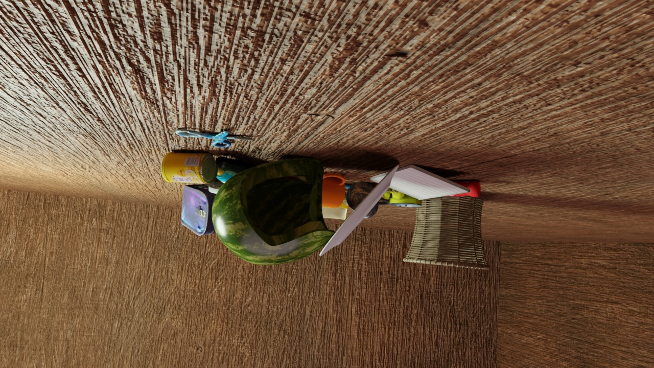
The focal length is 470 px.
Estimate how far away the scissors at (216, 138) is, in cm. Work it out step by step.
Edge pixels: (177, 134), (252, 138)
Actual size parallel to the image plane ≈ 13.5 cm
Size in pixels = √((252 − 177)² + (138 − 134)²) = 75 px
Depth = focal length × actual size / size in pixels = 470 × 13.5 / 75 = 84.6 cm
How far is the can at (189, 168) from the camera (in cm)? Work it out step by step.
Edge pixels: (161, 168), (217, 168)
Actual size parallel to the image plane ≈ 12.2 cm
Size in pixels = 217 − 161 = 56 px
Depth = focal length × actual size / size in pixels = 470 × 12.2 / 56 = 102.4 cm
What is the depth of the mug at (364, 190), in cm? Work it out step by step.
Edge pixels: (352, 183), (376, 213)
Actual size parallel to the image plane ≈ 10.1 cm
Size in pixels = √((376 − 352)² + (213 − 183)²) = 38 px
Depth = focal length × actual size / size in pixels = 470 × 10.1 / 38 = 124.9 cm
